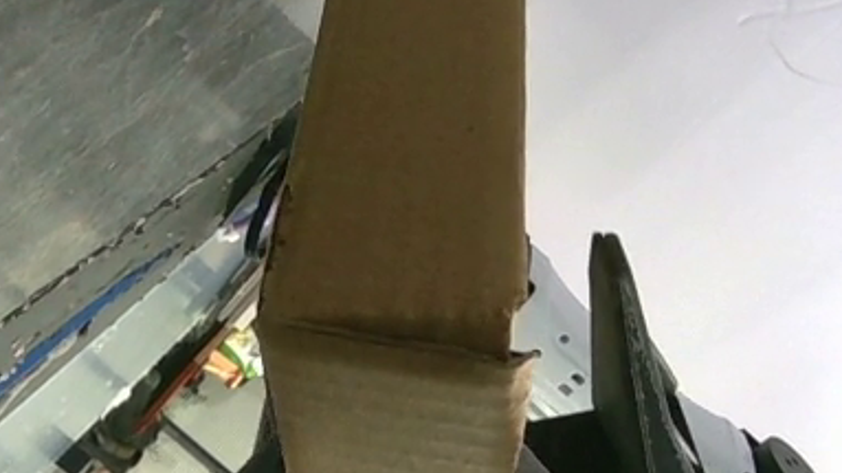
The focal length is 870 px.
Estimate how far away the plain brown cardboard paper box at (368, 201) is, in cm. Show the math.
Physical size ≈ 2.7 cm
Edge pixels: (285, 202), (522, 200)
Size in pixels = √((522 - 285)² + (202 - 200)²) = 237 px
Distance from the camera = focal length · physical size / size in pixels = 870 · 2.7 / 237 = 9.9 cm
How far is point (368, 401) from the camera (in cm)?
10.2
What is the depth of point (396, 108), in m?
0.102
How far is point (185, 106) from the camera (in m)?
0.249
